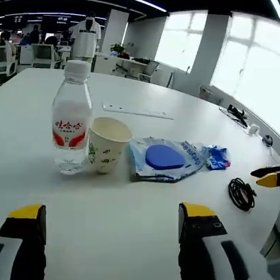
am i right that the paper cup at (107,145) is further from camera than the blue disc at (166,158)
Return JSON.
Answer:
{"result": false}
Going by depth from the camera, is the spot at pixel (131,74) the nearer one relative to the spot at pixel (18,193)? Return JSON.
Answer:
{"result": false}
I'd like to know the distance between the paper cup at (107,145) and the small blue wipes pack at (217,156). In centimeters, please. No need to be exact. Return JSON.
Answer:
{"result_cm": 38}
How far back from the lens is the small blue wipes pack at (217,156)? In centimeters, please. No need to be exact. Return JSON.
Answer:
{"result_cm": 44}
